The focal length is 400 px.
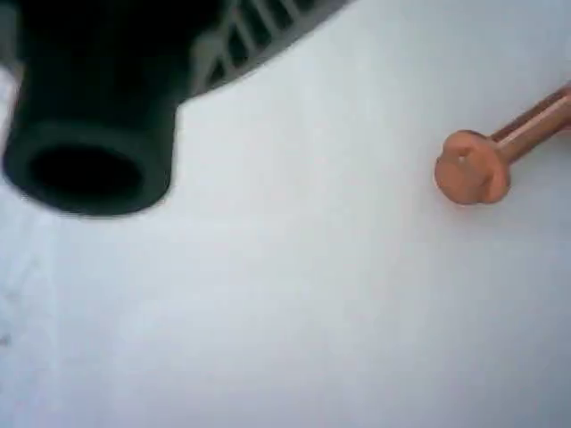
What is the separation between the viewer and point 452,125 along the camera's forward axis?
0.688ft

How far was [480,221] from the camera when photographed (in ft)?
0.734

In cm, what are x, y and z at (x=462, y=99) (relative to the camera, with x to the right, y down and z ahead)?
(9.2, -5.5, 20.6)

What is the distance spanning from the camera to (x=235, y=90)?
20.9 cm

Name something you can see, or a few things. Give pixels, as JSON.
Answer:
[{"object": "held sleeve", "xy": [89, 152]}]

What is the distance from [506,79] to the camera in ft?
0.662

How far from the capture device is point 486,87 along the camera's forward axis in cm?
20.3

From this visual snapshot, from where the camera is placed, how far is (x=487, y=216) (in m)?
0.223

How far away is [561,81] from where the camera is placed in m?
0.201

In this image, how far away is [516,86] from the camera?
0.202 meters
